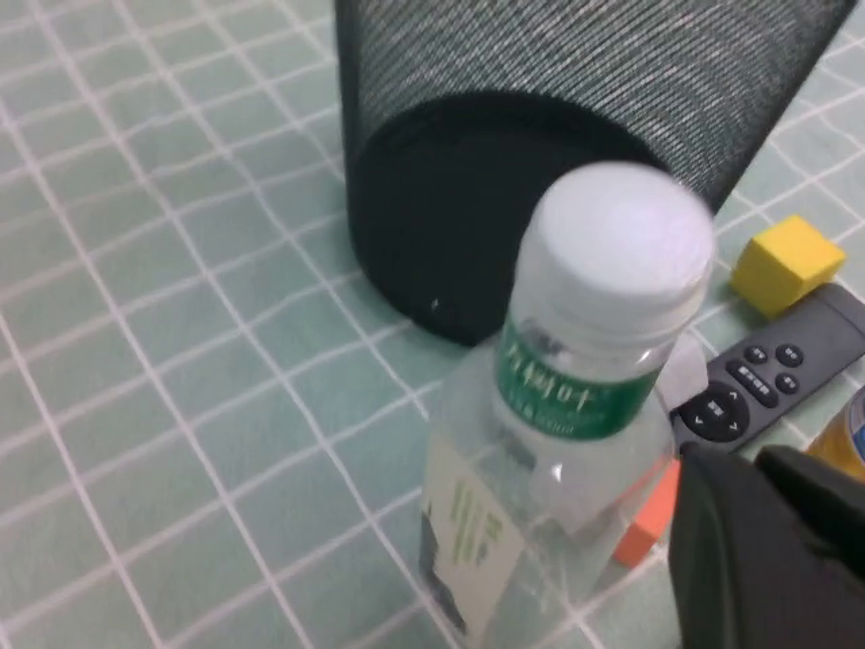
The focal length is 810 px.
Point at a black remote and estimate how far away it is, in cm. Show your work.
Position in the image: (788, 358)
Edges: (744, 340), (793, 406)
Size in the image = sqrt((793 - 744)^2 + (406 - 340)^2) = 82 px
True size ≈ 3.7 cm
Distance from the camera = focal length * true size / size in the image = 810 * 3.7 / 82 = 36.5 cm
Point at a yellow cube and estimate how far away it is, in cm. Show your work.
Position in the image: (788, 260)
Edges: (755, 236), (810, 291)
Size in the image = sqrt((810 - 755)^2 + (291 - 236)^2) = 78 px
True size ≈ 3.6 cm
Distance from the camera = focal length * true size / size in the image = 810 * 3.6 / 78 = 37.4 cm
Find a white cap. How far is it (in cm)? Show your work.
Position in the image: (616, 250)
Edges: (521, 248), (712, 255)
Size in the image = sqrt((712 - 521)^2 + (255 - 248)^2) = 191 px
True size ≈ 3.8 cm
Distance from the camera = focal length * true size / size in the image = 810 * 3.8 / 191 = 16.1 cm
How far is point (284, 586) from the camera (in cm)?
32.7
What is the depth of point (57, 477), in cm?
34.9
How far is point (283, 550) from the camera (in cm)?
33.5
